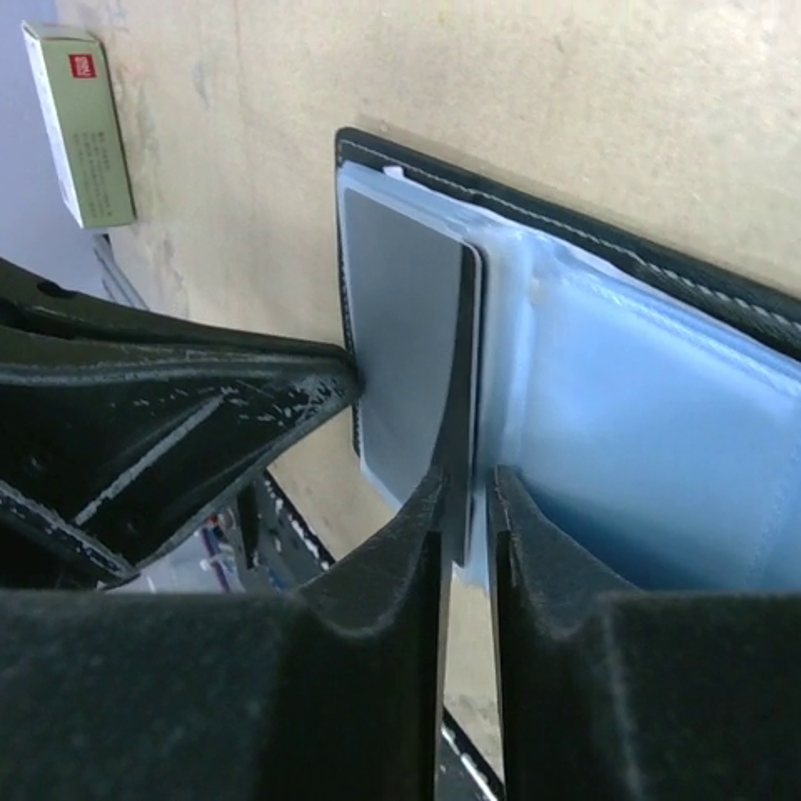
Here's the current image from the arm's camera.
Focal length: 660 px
Q1. The card holder at pixel x=725, y=449, relative to the gripper: left side or right side?
A1. Right.

